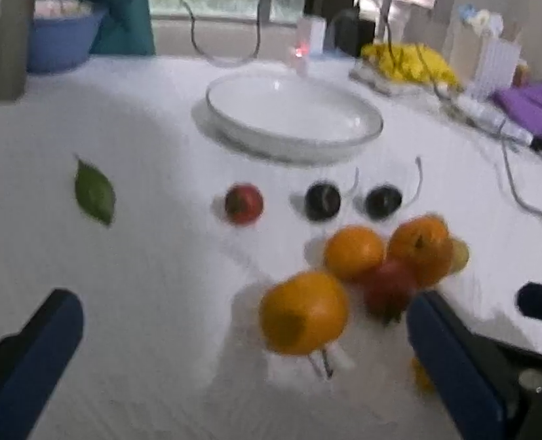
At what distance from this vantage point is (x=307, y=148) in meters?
0.318

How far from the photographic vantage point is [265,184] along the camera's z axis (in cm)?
31.1

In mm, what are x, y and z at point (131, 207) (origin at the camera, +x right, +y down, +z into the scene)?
(-94, -8, 261)

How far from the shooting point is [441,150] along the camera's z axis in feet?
1.369

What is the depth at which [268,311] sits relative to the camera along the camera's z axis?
180 mm

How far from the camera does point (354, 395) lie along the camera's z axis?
178 millimetres

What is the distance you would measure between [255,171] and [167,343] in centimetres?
17.6

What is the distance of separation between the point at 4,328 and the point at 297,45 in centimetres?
55.4

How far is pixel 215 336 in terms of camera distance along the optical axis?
7.62 inches

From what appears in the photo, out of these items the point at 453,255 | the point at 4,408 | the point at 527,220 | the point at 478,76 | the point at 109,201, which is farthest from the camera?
the point at 478,76

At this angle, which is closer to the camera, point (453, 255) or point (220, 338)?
point (220, 338)

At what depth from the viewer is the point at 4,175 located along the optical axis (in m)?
0.258

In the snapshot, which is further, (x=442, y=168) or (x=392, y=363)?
(x=442, y=168)

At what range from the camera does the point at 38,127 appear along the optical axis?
12.67 inches

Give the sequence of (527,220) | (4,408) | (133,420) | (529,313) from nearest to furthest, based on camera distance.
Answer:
(4,408) < (133,420) < (529,313) < (527,220)

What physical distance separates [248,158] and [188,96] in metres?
0.146

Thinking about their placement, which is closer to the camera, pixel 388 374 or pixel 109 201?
pixel 388 374

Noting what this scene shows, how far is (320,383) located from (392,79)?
1.557ft

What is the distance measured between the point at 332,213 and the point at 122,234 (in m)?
0.141

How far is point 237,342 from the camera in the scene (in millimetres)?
194

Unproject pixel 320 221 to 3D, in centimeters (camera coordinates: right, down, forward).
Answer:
(3.5, 0.1, 28.4)

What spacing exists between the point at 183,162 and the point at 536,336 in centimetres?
29.7

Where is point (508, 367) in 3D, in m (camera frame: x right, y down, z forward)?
(0.053, 0.034, 0.074)
